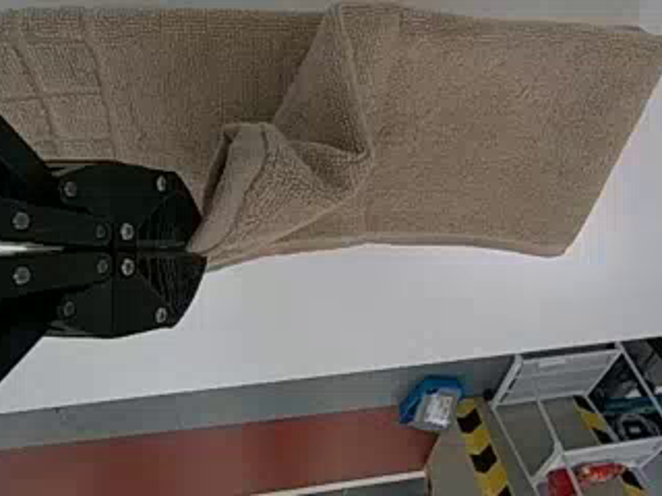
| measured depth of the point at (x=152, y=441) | 206.0 centimetres. |
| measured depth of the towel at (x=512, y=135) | 31.8 centimetres. |
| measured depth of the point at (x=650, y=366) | 224.3 centimetres. |
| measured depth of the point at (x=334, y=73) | 24.9 centimetres. |
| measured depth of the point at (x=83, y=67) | 25.6 centimetres. |
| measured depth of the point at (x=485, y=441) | 209.6 centimetres. |
